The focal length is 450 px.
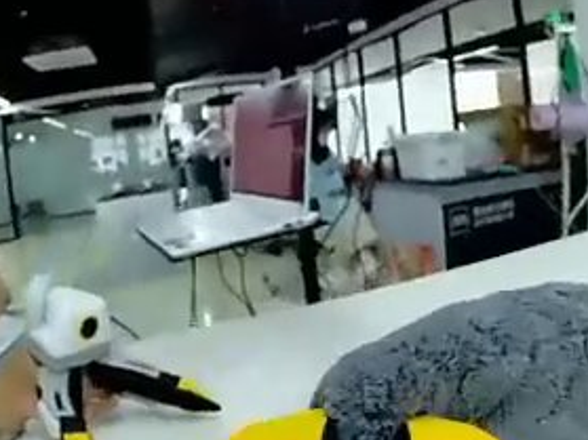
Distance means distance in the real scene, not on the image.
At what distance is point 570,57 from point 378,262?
1606 mm

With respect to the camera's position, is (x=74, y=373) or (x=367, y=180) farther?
(x=367, y=180)

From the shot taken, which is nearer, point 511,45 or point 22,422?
point 22,422

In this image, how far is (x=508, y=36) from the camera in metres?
3.488

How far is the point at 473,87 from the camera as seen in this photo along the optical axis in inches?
159.70

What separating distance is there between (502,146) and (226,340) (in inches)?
97.27

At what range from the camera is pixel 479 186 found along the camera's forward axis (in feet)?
7.155

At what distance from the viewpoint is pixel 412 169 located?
2349 mm

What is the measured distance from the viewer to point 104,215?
3.495 meters

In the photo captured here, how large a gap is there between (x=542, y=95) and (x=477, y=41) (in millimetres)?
987

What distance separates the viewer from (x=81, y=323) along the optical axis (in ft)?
1.127

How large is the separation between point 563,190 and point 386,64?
3617 millimetres

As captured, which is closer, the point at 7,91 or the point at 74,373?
the point at 74,373

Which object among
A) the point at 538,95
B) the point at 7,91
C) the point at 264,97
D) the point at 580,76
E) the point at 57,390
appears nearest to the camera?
the point at 57,390

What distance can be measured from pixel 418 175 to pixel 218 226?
1748mm

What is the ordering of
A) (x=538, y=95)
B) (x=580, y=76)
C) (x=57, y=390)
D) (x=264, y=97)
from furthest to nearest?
(x=538, y=95) > (x=580, y=76) > (x=264, y=97) > (x=57, y=390)

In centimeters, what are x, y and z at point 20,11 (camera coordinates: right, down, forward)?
(-268.8, -191.8, 332.7)

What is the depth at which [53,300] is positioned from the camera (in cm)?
34.5

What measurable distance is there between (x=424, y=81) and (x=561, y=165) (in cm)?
284.4

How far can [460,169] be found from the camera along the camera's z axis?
7.325ft

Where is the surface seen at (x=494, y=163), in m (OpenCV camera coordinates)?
(1.206, -0.345, 2.496)

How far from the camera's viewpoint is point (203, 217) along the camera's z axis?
2.794 feet

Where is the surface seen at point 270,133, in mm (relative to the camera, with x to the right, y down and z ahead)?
(-47, -168, 862)
